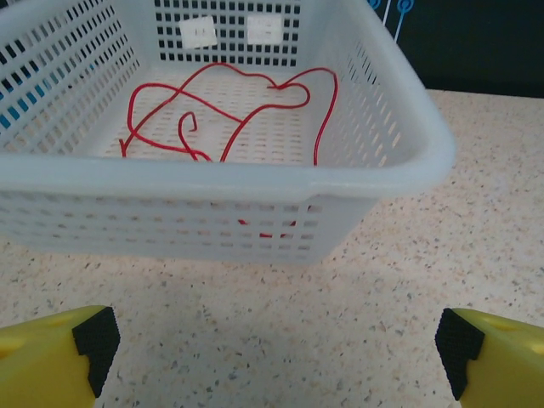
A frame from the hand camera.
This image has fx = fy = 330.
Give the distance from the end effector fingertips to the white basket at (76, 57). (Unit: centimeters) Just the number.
30.0
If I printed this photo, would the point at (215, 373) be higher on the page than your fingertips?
no
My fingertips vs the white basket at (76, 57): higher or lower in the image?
lower
